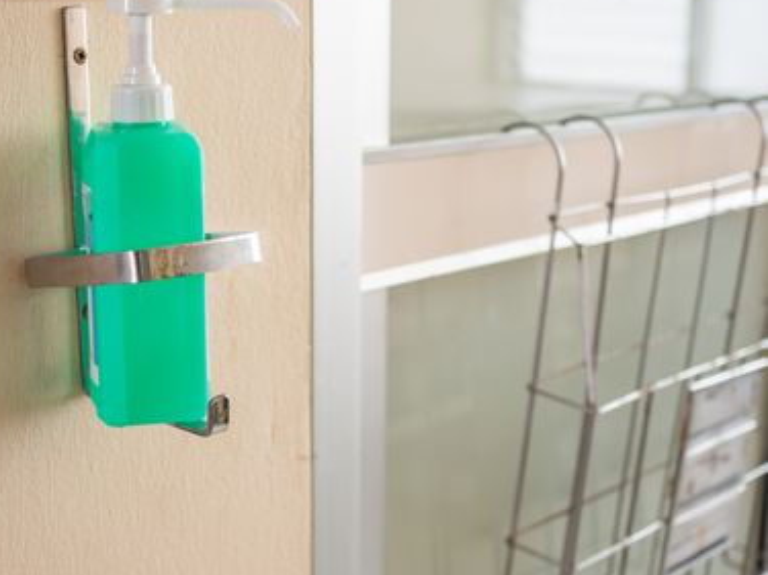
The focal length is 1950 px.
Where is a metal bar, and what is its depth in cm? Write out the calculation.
Location: (74, 162)
Edges: (74, 7), (87, 387)
Size in the image = √((87 - 74)² + (387 - 7)²) = 380 px
Real size ≈ 21.5 cm
Distance = focal length × real size / size in the image = 1950 × 21.5 / 380 = 110.3 cm
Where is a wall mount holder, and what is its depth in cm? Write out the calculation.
Location: (132, 260)
Edges: (62, 11), (218, 432)
Size in the image = √((218 - 62)² + (432 - 11)²) = 449 px
Real size ≈ 24.4 cm
Distance = focal length × real size / size in the image = 1950 × 24.4 / 449 = 106.0 cm
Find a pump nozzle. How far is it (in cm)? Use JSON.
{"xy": [140, 62], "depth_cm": 106.5}
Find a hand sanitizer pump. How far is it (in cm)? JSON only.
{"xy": [146, 240], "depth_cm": 105.1}
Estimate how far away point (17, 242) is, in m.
1.098
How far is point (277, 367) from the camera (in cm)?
125.2
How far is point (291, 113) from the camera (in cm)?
122.7
